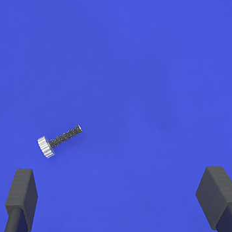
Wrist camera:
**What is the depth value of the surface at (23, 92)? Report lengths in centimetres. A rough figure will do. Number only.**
16

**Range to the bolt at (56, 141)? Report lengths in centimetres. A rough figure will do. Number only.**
15

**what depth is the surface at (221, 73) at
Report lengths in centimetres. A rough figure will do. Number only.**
17

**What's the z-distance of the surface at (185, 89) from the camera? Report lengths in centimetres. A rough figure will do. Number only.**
17

